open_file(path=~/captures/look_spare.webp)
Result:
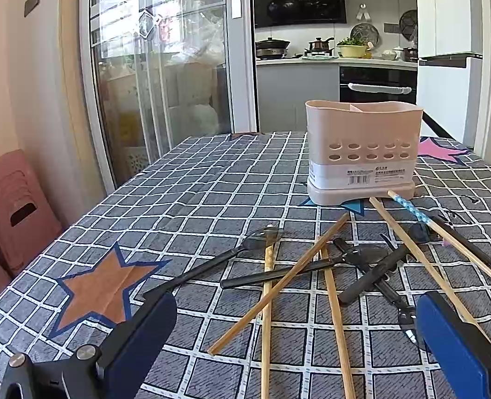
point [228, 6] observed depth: 65.1 cm
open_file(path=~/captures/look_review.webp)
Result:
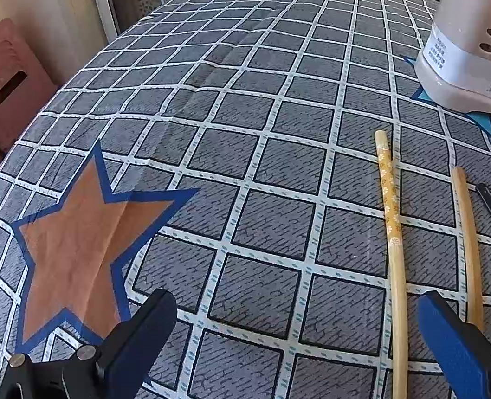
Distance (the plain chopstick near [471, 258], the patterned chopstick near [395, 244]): 4.8 cm
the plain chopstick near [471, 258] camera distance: 11.7 cm
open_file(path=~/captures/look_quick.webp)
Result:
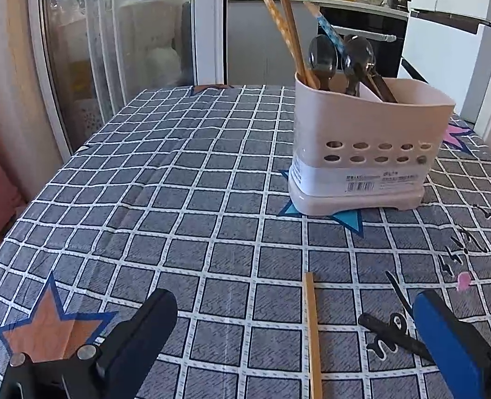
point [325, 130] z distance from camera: 22.8 cm
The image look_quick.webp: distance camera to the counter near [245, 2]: 165.7 cm
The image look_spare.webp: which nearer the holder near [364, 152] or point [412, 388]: point [412, 388]
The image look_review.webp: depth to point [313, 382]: 10.3 cm
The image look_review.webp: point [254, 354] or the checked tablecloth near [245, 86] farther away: the checked tablecloth near [245, 86]
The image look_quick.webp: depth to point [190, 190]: 33.1 cm
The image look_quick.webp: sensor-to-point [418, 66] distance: 92.3 cm
